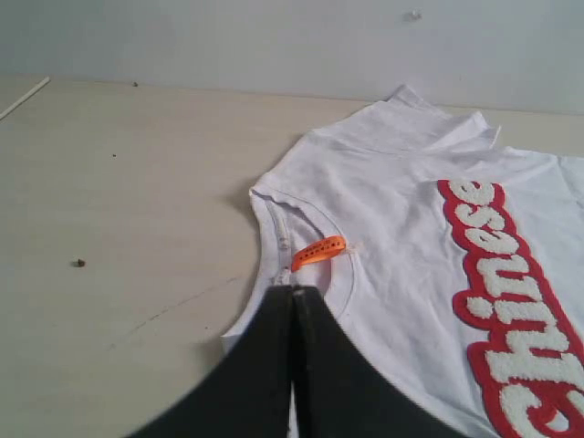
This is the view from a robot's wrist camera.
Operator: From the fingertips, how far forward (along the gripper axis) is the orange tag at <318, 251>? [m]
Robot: About 0.23m.
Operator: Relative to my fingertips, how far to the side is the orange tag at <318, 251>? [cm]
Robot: 2cm to the right, roughly.
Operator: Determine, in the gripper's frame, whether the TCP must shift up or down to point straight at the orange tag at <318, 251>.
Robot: Move the gripper down.
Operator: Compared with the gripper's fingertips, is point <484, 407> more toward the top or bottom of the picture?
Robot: Point <484, 407> is closer to the bottom edge than the gripper's fingertips.
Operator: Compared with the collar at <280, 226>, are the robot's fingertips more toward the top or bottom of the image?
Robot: The robot's fingertips are closer to the bottom edge than the collar at <280, 226>.
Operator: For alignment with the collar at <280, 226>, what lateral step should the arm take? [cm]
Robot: Looks like 1cm to the left.
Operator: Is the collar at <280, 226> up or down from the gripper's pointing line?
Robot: Go down.
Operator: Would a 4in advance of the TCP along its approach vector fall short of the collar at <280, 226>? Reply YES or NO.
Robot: YES
